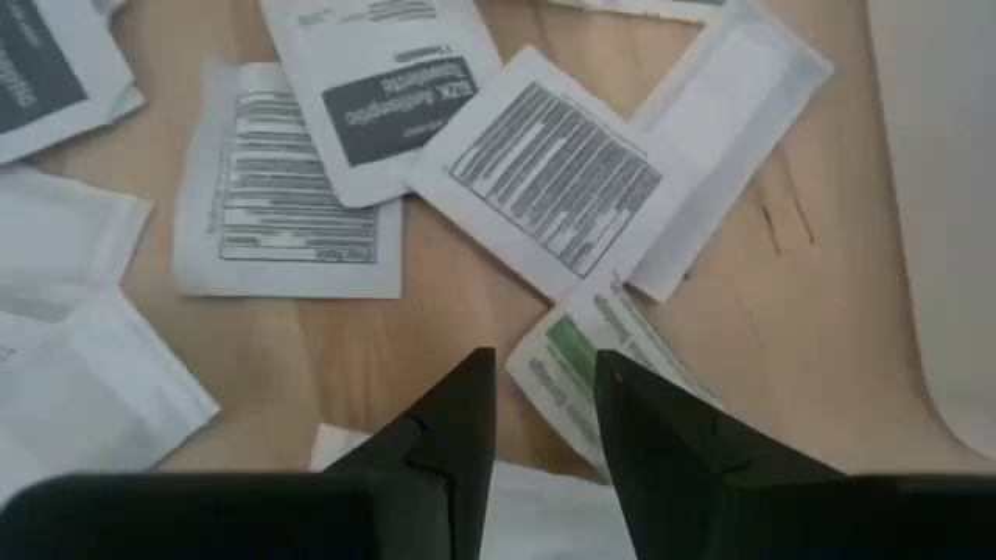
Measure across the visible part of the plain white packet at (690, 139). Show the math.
Actual span ~ 3.3 cm
Endpoints: (642, 104), (748, 181)
Span in pixels = sqrt((748 - 642)**2 + (181 - 104)**2) = 131 px
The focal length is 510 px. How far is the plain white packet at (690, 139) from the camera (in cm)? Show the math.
Distance = focal length * actual span / span in pixels = 510 * 3.3 / 131 = 12.8 cm
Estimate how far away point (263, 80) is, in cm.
11.9
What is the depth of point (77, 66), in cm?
11.4
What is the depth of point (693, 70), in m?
0.131
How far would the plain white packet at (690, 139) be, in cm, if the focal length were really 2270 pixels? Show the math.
Distance = focal length * actual span / span in pixels = 2270 * 3.3 / 131 = 57.2 cm
